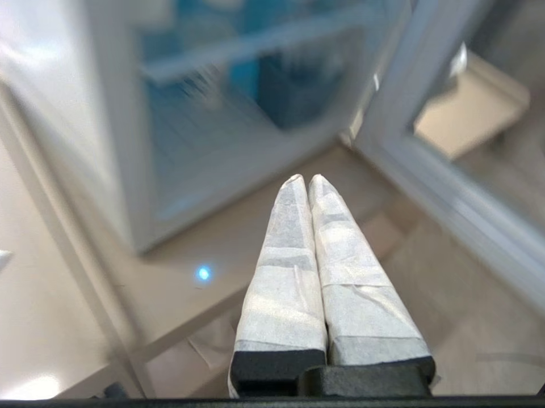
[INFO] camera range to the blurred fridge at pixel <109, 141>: 279 mm
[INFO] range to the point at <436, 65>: 426 mm
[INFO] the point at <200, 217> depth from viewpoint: 455 mm
